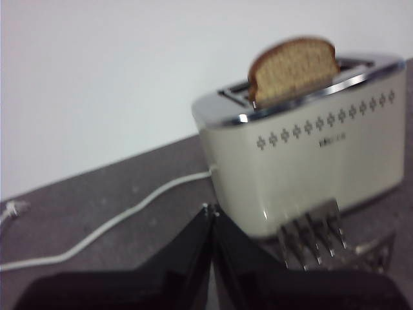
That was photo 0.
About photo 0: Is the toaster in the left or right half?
right
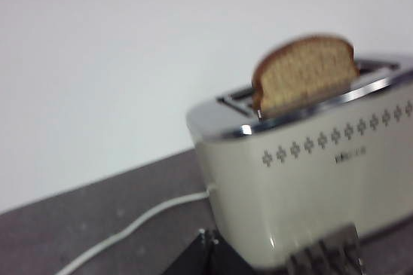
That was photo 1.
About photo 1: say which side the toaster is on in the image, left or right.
right
